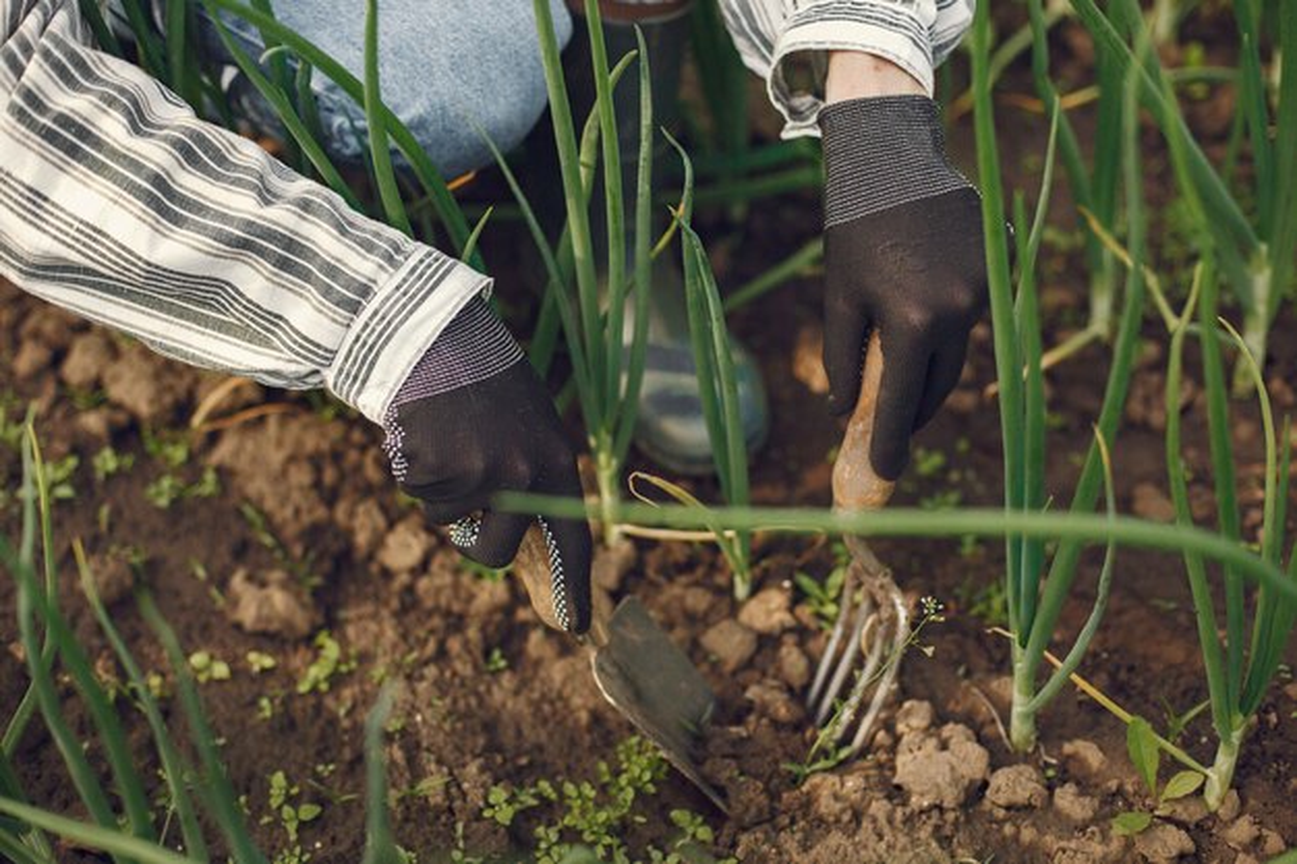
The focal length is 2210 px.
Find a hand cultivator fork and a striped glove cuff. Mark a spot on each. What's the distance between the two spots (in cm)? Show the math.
Hand cultivator fork: pixel (877, 593), depth ≈ 120.0 cm
Striped glove cuff: pixel (883, 156), depth ≈ 115.0 cm
Offset in the image plane ≈ 23.1 cm
Depth offset = 120.0 − 115.0 = 5.0 cm
Distance = √(offset in the image plane² + depth offset²) = √(23.1² + 5.0²) = 23.6 cm
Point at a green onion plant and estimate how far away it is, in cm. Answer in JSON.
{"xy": [1271, 610], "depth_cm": 106.1}
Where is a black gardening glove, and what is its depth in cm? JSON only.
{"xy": [896, 266], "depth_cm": 113.2}
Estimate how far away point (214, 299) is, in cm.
113.9
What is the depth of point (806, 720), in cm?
125.2
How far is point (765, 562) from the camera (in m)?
1.335
